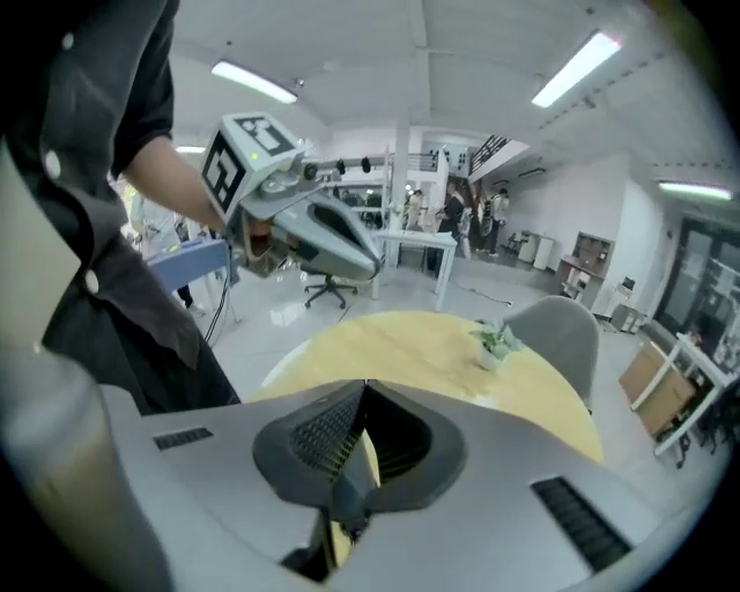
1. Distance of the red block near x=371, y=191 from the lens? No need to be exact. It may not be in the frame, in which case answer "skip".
skip
2. Locate a white desk and estimate the distance from the camera (centimetres). It may not be in the frame, in which case answer "skip".
x=417, y=237, 174 cm
